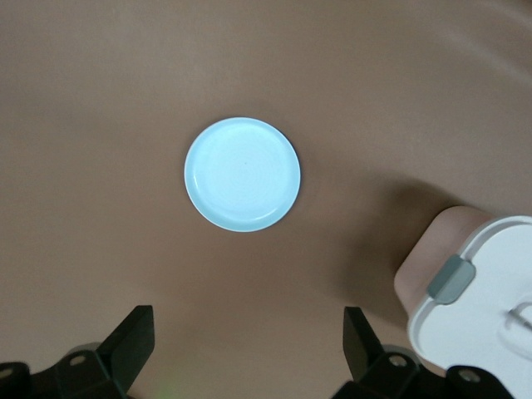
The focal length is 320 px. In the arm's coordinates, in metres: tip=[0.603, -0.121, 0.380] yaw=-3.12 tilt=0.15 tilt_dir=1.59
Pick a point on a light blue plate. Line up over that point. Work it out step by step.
Light blue plate: at (243, 174)
Going straight down, the gripper lands at: (262, 185)
Gap right in the picture ≈ -0.031 m
Gap up in the picture ≈ 0.019 m
Picture right, in the arm's axes = (cos(yaw), sin(yaw)) = (cos(-3.12), sin(-3.12)) = (-1.000, -0.022)
Picture up, in the arm's axes = (-sin(yaw), cos(yaw)) = (0.022, -1.000)
Move = gap right × picture right + gap up × picture up = -0.031 × (-1.000, -0.022) + 0.019 × (0.022, -1.000) = (0.031, -0.018) m
Target = tip + move = (0.603, -0.121) + (0.031, -0.018) = (0.634, -0.139) m
Length of the move = √(0.031² + (-0.018)²) = 0.036 m
Already lined up (within 0.02 m)? 0.036 ≥ 0.02, so no
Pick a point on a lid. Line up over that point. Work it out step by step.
Lid: at (474, 322)
Going straight down, the gripper lands at: (262, 185)
Gap right in the picture ≈ 0.285 m
Gap up in the picture ≈ -0.167 m
Picture right, in the arm's axes = (cos(yaw), sin(yaw)) = (cos(-3.12), sin(-3.12)) = (-1.000, -0.022)
Picture up, in the arm's axes = (-sin(yaw), cos(yaw)) = (0.022, -1.000)
Move = gap right × picture right + gap up × picture up = 0.285 × (-1.000, -0.022) + (-0.167) × (0.022, -1.000) = (-0.289, 0.161) m
Target = tip + move = (0.603, -0.121) + (-0.289, 0.161) = (0.314, 0.040) m
Length of the move = √((-0.289)² + 0.161²) = 0.331 m
Already lined up (within 0.02 m)? 0.331 ≥ 0.02, so no
